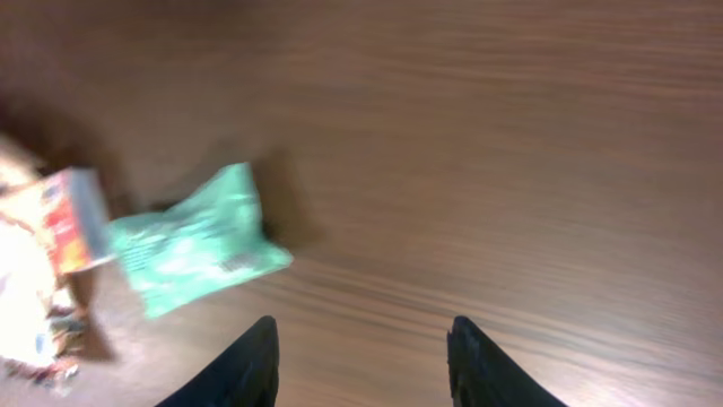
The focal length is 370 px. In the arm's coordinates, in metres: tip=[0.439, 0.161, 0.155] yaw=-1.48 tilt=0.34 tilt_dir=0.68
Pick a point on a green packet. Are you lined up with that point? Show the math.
Green packet: pixel (194, 249)
Going straight down, the gripper lands at: (404, 220)
Gap right in the image: about -0.131 m
Gap up in the image: about -0.018 m
Image right, in the arm's axes = (cos(yaw), sin(yaw)) = (cos(-1.48), sin(-1.48)) = (0.091, -0.996)
Image up, in the arm's axes = (-sin(yaw), cos(yaw)) = (0.996, 0.091)
Move = gap right * image right + gap up * image up = -0.131 * (0.091, -0.996) + (-0.018) * (0.996, 0.091) = (-0.030, 0.129) m
Target = tip + move = (0.439, 0.161) + (-0.030, 0.129) = (0.409, 0.290) m
Length of the move = sqrt((-0.030)^2 + 0.129^2) = 0.132 m
Lined up (within 0.02 m)? 0.132 >= 0.02, so no
